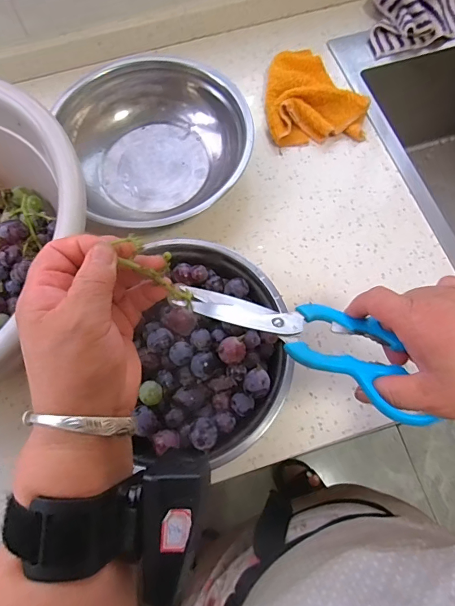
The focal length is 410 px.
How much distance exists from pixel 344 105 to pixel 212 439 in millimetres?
439

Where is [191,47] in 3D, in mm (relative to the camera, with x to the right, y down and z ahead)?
(-55, -385, 598)

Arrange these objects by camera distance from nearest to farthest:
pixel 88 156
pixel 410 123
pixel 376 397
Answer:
1. pixel 376 397
2. pixel 88 156
3. pixel 410 123

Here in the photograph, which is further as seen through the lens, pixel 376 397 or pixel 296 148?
pixel 296 148

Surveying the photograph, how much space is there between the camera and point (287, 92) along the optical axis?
1.707 ft

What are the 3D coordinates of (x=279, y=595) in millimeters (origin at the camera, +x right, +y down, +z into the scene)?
(31, 176, 254)

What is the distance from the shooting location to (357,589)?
243mm

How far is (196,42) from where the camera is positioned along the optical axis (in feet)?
1.97

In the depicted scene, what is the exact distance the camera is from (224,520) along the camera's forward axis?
1.06 metres

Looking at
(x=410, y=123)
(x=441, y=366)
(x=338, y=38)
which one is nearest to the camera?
(x=441, y=366)

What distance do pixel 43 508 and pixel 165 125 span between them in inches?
18.92

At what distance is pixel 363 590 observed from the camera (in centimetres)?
24.4

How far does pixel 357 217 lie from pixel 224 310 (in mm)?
262

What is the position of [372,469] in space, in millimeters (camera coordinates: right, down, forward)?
(399, 456, 1145)

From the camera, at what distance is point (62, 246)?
239 millimetres

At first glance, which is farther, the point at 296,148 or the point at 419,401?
the point at 296,148

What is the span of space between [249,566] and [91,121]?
0.52 m

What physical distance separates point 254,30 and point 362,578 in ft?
2.22

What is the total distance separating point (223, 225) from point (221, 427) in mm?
237

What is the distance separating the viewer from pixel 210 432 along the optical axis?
36.7 cm

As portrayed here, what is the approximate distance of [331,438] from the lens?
0.41m

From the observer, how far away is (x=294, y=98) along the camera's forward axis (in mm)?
518

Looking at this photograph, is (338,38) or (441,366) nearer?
(441,366)
